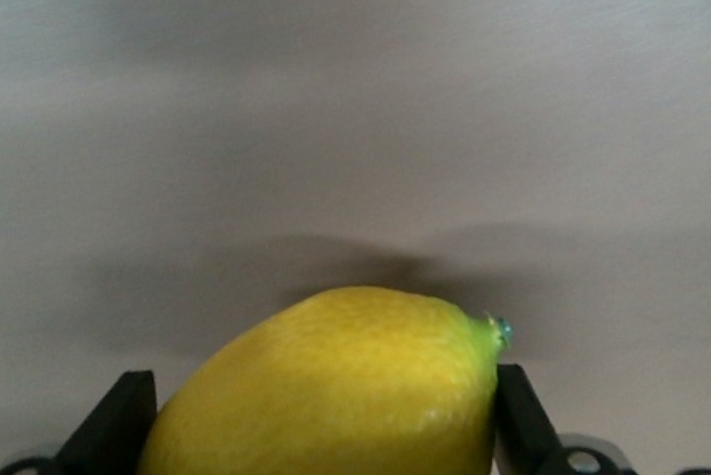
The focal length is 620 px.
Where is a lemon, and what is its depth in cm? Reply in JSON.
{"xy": [337, 419], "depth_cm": 11.5}
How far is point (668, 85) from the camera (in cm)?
15.6
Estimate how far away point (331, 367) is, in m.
0.121
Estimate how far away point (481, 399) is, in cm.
13.0
